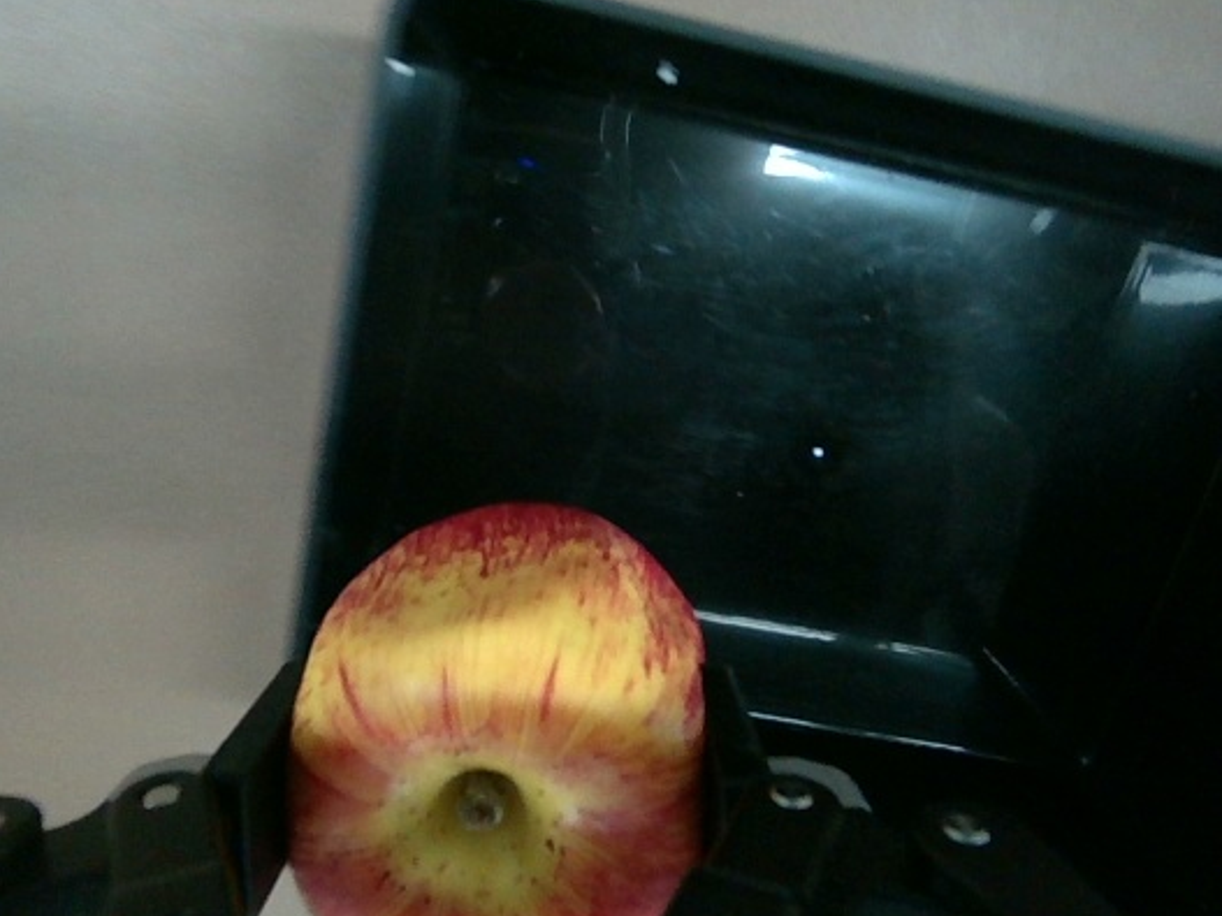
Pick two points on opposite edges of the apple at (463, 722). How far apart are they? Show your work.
True size ≈ 6.0 cm
Edge pixels: (293, 722), (706, 722)
Apparent size = 706 − 293 = 413 px
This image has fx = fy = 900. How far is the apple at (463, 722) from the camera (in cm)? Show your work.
Distance = focal length × true size ÷ apparent size = 900 × 6.0 ÷ 413 = 13.1 cm
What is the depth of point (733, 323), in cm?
31.0
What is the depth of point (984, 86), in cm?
29.2
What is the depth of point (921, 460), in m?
0.326
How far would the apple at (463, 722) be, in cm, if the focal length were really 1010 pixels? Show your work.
Distance = focal length × true size ÷ apparent size = 1010 × 6.0 ÷ 413 = 14.7 cm
